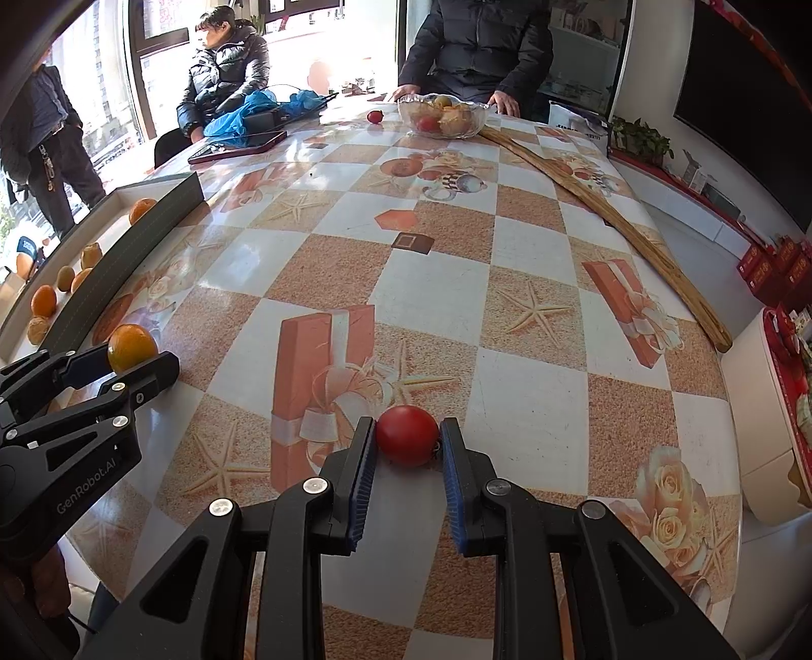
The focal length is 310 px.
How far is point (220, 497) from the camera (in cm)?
10.5
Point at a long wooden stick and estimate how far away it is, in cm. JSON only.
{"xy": [609, 219], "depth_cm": 23.0}
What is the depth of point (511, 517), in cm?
6.5
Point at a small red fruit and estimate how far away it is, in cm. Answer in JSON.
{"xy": [407, 435], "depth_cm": 11.0}
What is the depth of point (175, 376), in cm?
13.5
